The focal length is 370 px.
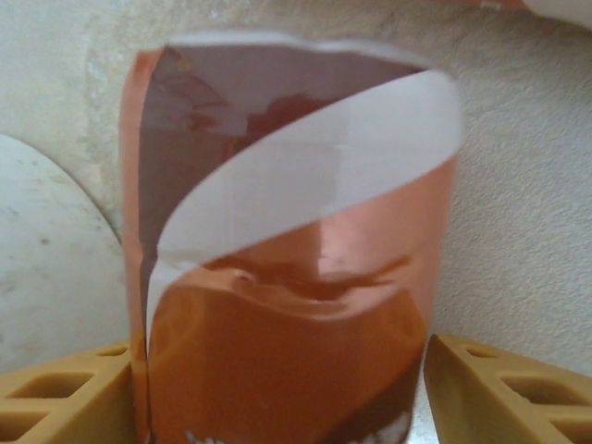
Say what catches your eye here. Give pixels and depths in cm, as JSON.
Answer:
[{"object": "bottle", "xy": [297, 324], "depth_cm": 6.0}]

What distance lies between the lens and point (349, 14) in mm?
99

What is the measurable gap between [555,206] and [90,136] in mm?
152

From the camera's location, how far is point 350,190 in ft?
0.215

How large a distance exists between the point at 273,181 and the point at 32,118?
14.1cm

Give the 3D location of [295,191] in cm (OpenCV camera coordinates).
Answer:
(0.0, -0.5, 6.4)

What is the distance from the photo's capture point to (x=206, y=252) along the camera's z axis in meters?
0.063

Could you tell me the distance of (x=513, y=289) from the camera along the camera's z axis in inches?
3.52

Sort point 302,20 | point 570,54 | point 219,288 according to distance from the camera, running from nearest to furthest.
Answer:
point 219,288 < point 570,54 < point 302,20

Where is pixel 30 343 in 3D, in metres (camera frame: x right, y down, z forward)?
(-0.066, 0.031, 0.091)

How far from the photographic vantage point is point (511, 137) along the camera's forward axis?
8.7 centimetres

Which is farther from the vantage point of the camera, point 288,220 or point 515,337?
point 515,337

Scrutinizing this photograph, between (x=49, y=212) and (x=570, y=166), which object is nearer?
(x=570, y=166)

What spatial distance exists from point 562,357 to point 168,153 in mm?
101

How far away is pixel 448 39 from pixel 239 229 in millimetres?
73

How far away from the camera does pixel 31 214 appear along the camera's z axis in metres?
0.112

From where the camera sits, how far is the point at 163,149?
0.223ft

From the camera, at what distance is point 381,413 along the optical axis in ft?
0.212
